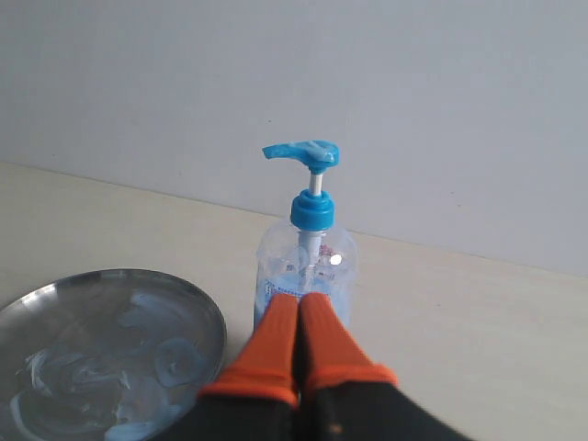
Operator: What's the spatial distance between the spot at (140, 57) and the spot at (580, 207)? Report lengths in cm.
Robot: The distance is about 67.4 cm.
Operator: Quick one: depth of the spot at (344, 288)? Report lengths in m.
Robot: 0.378 m from the camera.
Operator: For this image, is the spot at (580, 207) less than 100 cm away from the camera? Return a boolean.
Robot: True
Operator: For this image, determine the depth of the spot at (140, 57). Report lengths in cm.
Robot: Around 69.4 cm.
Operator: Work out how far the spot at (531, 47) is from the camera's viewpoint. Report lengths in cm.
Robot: 55.4 cm, roughly.
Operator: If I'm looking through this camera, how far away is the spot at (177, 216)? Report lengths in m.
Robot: The camera is 0.752 m from the spot at (177, 216).
